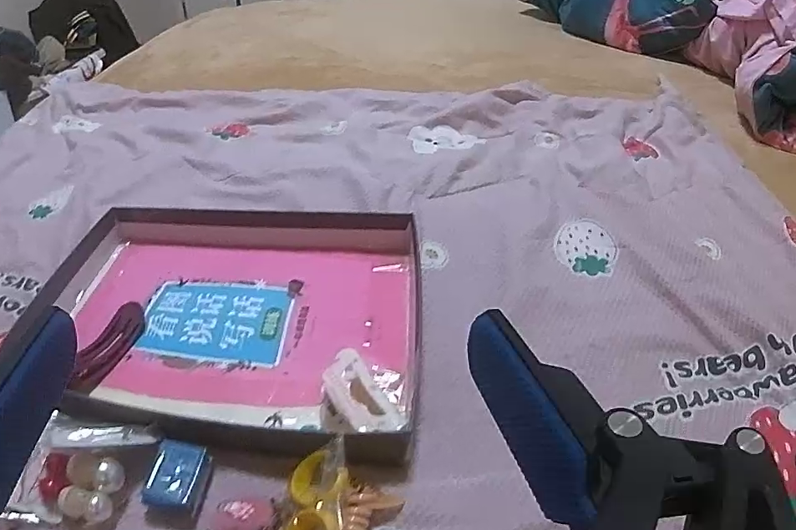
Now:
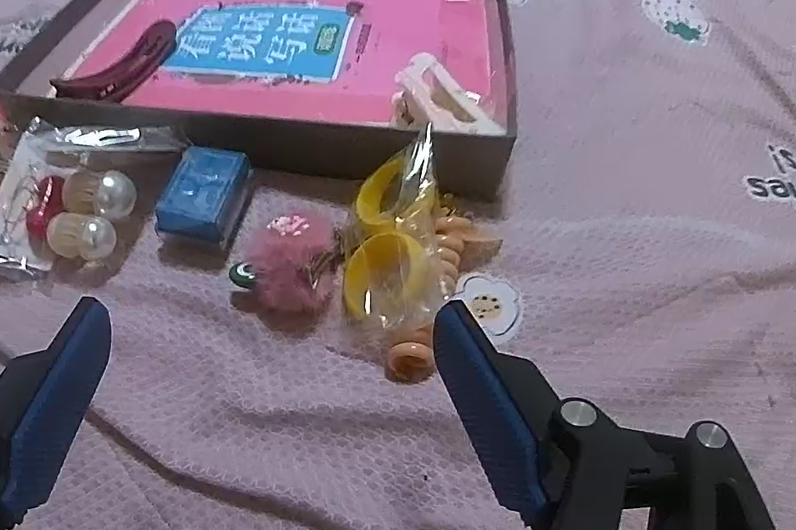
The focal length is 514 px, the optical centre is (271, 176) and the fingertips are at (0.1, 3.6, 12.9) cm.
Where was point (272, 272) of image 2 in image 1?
out of view
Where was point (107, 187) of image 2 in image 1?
[103, 470]
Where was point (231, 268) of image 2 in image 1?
out of view
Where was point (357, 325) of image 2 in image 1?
out of view
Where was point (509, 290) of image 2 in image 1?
out of view
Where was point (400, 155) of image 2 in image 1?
[322, 449]
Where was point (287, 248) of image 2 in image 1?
[239, 528]
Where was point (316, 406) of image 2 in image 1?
out of view
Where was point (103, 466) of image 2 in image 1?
out of view
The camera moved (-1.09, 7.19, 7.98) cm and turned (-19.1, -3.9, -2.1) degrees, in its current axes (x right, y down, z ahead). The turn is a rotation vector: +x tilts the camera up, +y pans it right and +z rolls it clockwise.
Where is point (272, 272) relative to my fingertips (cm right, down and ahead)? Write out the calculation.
Same point in image 1: out of view, so can't triangulate
Estimated depth ≈ 18.8 cm
Right of the camera = (x - centre x) × depth / focal length = (272 - 271) × 18.8 / 514 = 0.0 cm
Down from the camera = (y - centre y) × depth / focal length = (272 - 176) × 18.8 / 514 = 3.5 cm
From the fingertips = (right, down, depth) - fingertips = (0.0, 3.5, 18.8) - (0.1, 3.6, 12.9) = (-0.1, -0.1, 5.9) cm
Is that point where the fingertips would close? no
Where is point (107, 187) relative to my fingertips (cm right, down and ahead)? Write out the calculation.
Same point in image 1: (103, 470)
Lens distortion: too large to triangulate
Estimated depth ≈ 22.2 cm
Right of the camera ≈ -7.4 cm
Down from the camera ≈ 0.5 cm
From the fingertips = (right, down, depth) - fingertips = (-7.4, 0.5, 22.2) - (0.1, 3.6, 12.9) = (-7.5, -3.1, 9.3) cm
Is that point where the fingertips would close? no
